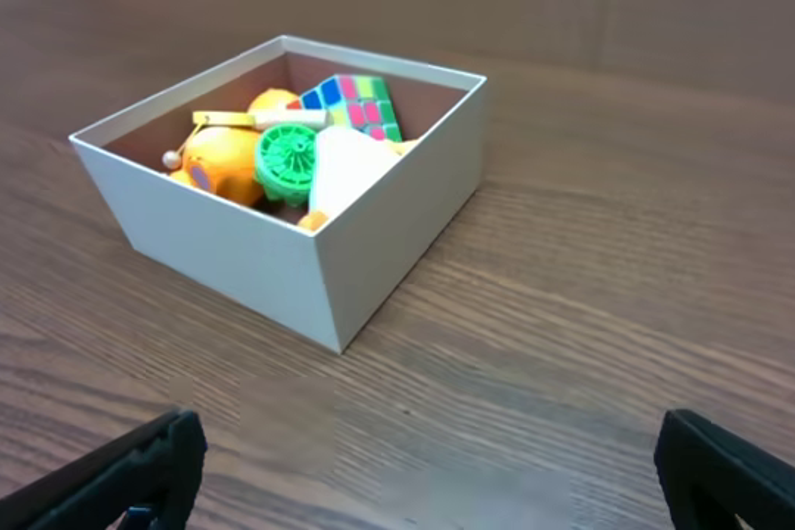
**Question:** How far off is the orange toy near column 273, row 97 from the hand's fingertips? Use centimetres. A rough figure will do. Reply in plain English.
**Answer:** Around 34 cm to the orange toy near column 273, row 97.

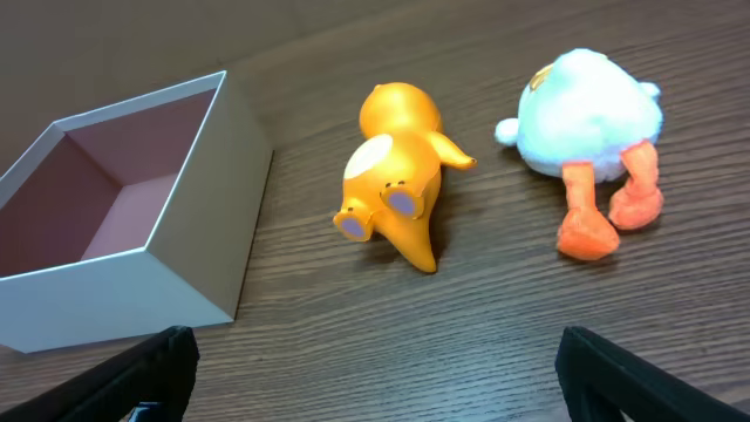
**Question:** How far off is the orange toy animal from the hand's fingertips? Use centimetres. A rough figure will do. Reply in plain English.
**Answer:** Around 14 cm to the orange toy animal.

